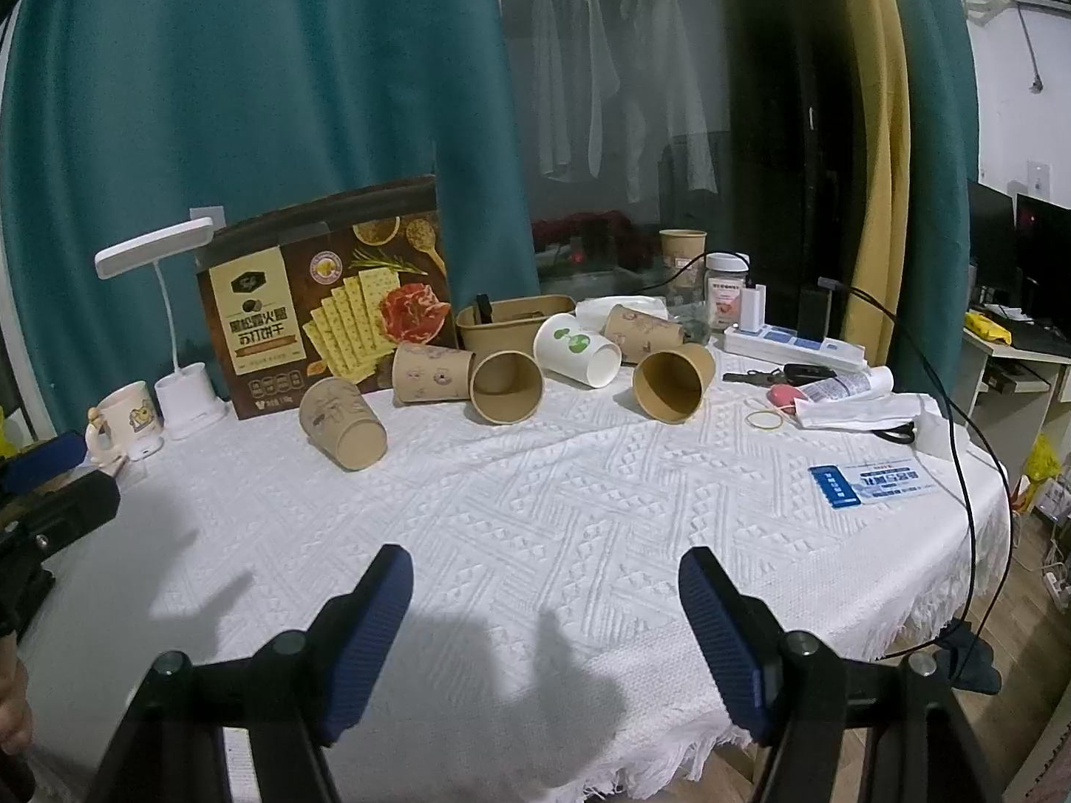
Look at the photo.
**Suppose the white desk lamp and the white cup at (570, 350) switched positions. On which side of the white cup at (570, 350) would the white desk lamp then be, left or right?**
right

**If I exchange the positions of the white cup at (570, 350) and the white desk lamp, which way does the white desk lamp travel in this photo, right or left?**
right

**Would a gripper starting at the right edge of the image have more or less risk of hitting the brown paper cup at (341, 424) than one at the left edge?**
less

